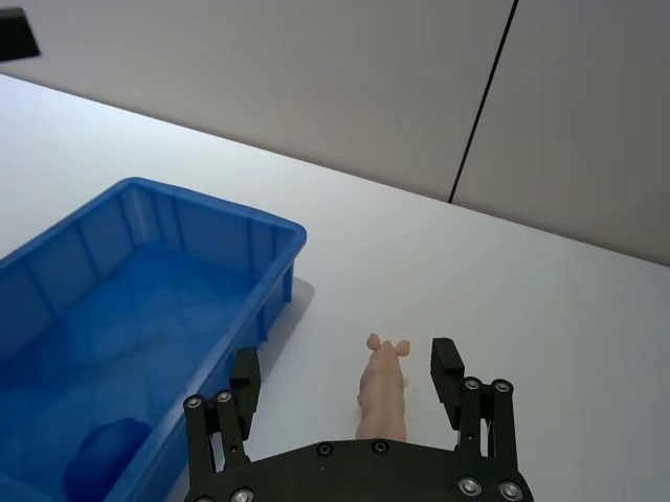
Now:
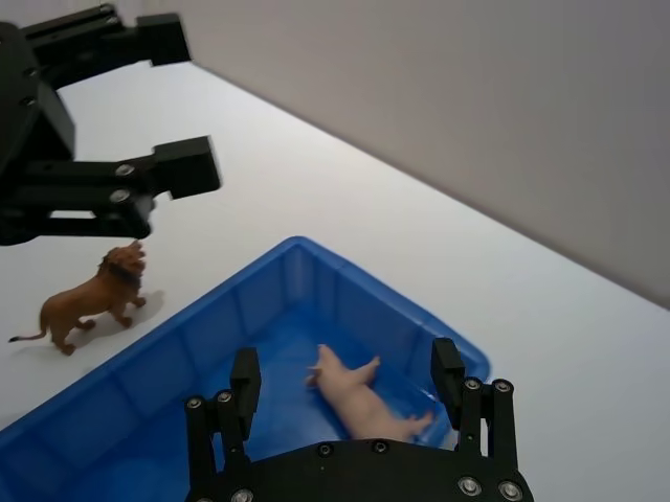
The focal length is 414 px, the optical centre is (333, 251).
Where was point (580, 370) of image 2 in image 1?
[384, 244]
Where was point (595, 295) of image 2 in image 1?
[388, 197]
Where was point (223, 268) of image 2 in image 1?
hidden
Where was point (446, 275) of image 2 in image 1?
[275, 204]
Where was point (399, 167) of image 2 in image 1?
[221, 136]
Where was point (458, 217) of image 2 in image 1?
[277, 163]
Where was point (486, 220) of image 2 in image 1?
[301, 162]
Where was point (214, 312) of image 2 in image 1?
[60, 247]
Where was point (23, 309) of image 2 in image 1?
out of view
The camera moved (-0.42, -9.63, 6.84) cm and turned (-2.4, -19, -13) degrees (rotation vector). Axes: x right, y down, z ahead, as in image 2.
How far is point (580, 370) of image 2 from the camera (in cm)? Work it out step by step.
In image 1: (384, 244)
Lens distortion: small
Corrected for the turn = (384, 244) rotated by (2.4, 19, 13) degrees = (536, 255)
Shift in y = 255 - 370 = -115 px
Pixels from centre = 255 - 251 = 4 px
Depth = (focal length * move down - pixels from centre * move ahead) / shift = (414 * (-9.63) - 4 * 6.84) / (-115) = (-3986.82 - 27.36) / (-115) = -4014.18 / (-115) = 34.9 cm
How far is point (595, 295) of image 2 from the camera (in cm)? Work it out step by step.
In image 1: (388, 197)
Lens distortion: small
Corrected for the turn = (388, 197) rotated by (2.4, 19, 13) degrees = (555, 204)
Shift in y = 204 - 295 = -91 px
Pixels from centre = 204 - 251 = -47 px
Depth = (focal length * move down - pixels from centre * move ahead) / shift = (414 * (-9.63) - (-47) * 6.84) / (-91) = (-3986.82 - (-321.48)) / (-91) = -3665.34 / (-91) = 40.3 cm
